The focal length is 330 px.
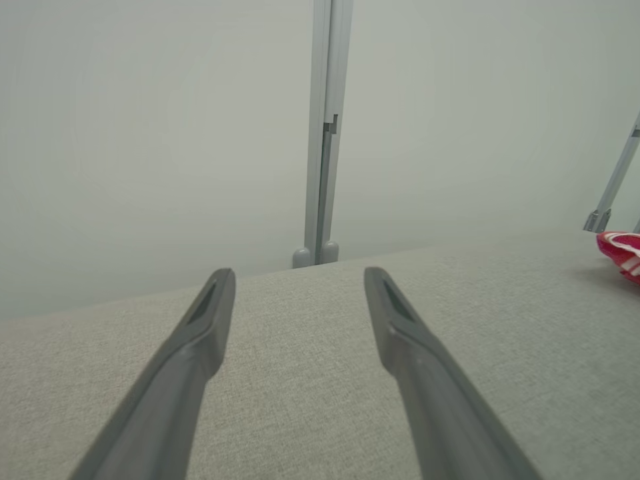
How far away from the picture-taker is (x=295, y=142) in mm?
582

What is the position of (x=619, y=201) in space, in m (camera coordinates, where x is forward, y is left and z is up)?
(1.063, -0.980, 0.126)

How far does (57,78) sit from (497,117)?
0.830 metres

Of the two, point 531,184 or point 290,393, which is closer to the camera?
point 290,393

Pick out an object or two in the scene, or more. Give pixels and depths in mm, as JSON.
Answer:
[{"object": "upright grey metal post", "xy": [325, 133], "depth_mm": 610}]

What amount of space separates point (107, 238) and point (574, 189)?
1.223 m

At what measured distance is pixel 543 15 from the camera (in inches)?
27.29

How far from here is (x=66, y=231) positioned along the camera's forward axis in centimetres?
47.6

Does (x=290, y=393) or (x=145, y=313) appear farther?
(x=145, y=313)

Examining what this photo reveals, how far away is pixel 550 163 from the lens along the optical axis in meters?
0.897

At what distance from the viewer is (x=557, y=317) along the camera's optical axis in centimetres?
30.1

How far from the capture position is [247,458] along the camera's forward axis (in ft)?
0.542

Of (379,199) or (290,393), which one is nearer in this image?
(290,393)

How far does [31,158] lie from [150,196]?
0.160 metres

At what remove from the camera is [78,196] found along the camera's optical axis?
46.6cm

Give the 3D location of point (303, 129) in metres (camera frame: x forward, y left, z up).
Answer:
(0.579, 0.028, 0.195)

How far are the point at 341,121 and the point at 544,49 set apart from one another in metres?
0.516

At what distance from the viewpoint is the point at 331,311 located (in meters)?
0.289
